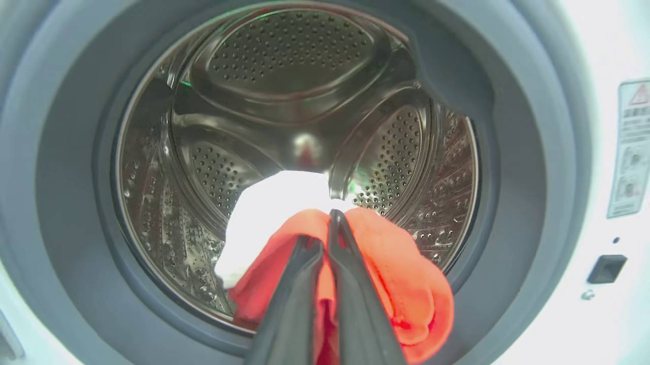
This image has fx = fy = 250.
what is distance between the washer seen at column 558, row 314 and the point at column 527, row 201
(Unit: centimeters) 7.7 cm
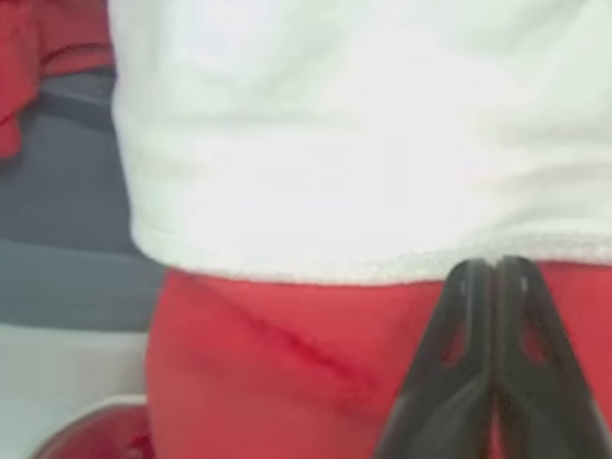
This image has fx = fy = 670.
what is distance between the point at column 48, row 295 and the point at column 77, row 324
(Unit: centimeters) 0.8 cm
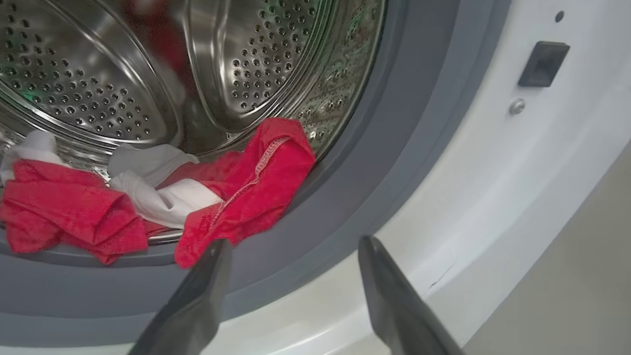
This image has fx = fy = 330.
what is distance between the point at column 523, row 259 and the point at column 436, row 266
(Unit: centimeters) 7.5 cm
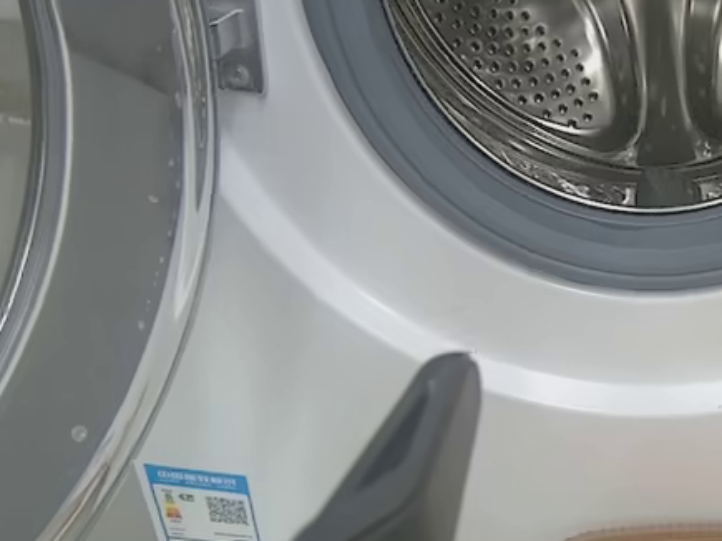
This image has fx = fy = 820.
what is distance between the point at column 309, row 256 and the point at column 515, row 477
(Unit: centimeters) 17.6 cm
